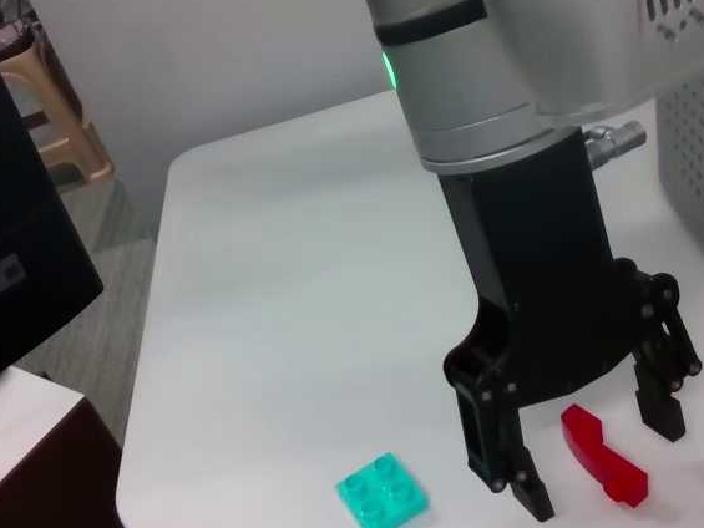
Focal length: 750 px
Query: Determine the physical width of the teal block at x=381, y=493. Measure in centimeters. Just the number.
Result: 3.0
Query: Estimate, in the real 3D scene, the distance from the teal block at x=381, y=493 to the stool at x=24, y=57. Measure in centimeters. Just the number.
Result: 224.8
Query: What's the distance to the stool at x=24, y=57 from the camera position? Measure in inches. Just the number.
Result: 87.5
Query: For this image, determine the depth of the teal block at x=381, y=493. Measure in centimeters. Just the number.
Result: 33.9
